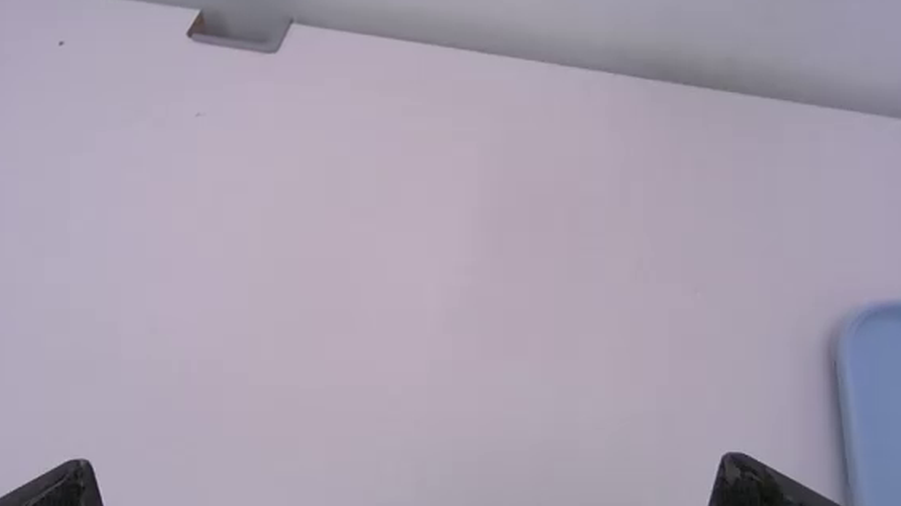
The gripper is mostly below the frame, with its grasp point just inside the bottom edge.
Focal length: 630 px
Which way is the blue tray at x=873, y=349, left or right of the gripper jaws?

Right

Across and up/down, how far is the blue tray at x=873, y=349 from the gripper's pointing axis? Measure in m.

Right: 0.219 metres / down: 0.089 metres

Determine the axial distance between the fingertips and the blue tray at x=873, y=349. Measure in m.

0.174 metres

